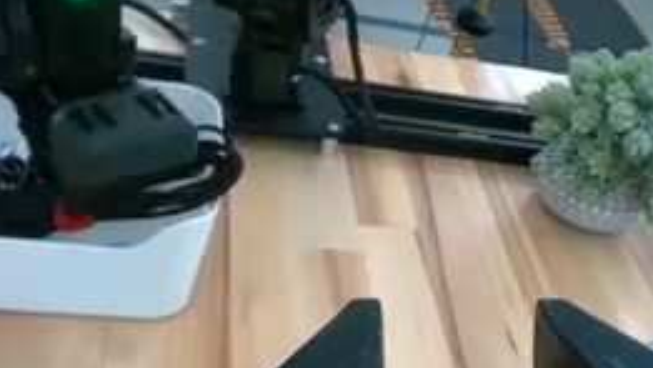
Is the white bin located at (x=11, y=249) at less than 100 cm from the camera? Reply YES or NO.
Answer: YES.
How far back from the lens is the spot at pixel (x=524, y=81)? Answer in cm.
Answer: About 83.5 cm.
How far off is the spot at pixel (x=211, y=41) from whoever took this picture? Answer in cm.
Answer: About 71.4 cm.
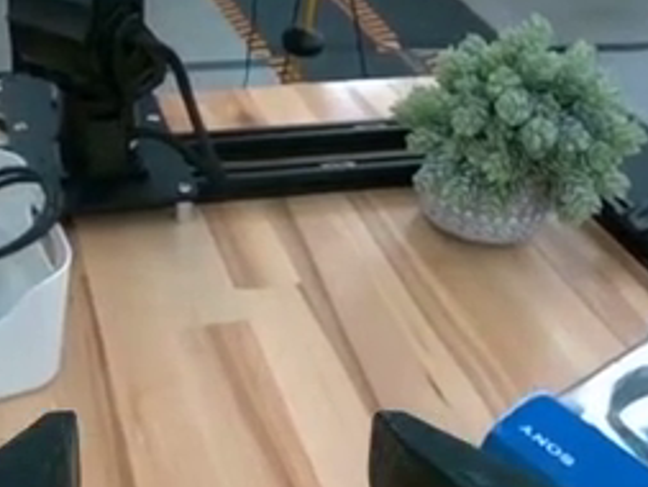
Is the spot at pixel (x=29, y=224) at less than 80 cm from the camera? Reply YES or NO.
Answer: YES.
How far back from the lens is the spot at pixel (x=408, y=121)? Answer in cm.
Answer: About 60.8 cm.
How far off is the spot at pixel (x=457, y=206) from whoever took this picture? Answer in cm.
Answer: About 58.9 cm.
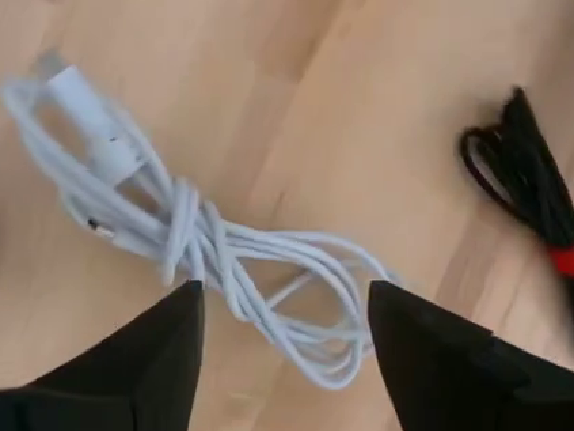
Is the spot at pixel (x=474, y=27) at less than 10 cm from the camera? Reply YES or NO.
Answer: NO.
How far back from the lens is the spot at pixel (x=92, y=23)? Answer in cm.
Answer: About 15.2 cm.
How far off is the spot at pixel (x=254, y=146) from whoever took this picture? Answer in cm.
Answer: About 18.3 cm.
